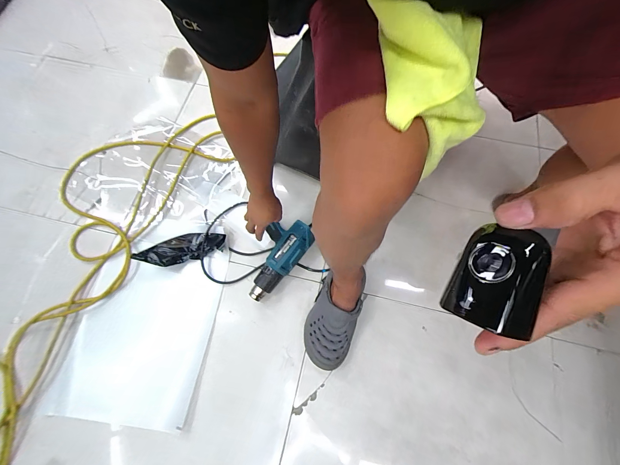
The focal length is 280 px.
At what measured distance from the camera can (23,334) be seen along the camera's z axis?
2.261 ft

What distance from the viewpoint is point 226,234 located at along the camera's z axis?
2.499 ft

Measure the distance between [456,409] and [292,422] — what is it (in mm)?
377

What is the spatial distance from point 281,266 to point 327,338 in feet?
0.665

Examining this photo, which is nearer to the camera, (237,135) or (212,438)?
(237,135)

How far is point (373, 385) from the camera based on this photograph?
2.149 feet

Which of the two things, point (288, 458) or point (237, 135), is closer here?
point (237, 135)

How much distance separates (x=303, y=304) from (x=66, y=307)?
2.023 ft

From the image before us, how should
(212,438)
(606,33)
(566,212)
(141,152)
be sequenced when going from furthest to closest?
(141,152) > (212,438) > (606,33) > (566,212)

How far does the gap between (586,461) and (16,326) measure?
246.9 cm

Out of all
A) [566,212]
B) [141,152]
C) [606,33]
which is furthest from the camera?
[141,152]

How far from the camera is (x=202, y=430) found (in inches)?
24.19

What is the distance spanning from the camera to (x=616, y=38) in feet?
1.093

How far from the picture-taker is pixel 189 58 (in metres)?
0.999

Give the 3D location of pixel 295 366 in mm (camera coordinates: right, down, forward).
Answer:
(-36, 327, 670)

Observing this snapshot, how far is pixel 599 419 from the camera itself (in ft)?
2.040

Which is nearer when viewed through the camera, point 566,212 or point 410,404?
point 566,212

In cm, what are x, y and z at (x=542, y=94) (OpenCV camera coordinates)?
(33.7, -19.9, 39.8)

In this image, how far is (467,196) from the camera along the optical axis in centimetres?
83.8

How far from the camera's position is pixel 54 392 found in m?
0.643

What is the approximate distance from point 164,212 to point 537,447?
108.6cm

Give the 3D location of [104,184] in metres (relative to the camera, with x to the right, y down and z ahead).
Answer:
(-0.631, -0.149, 0.844)

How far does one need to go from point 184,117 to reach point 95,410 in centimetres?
84.9
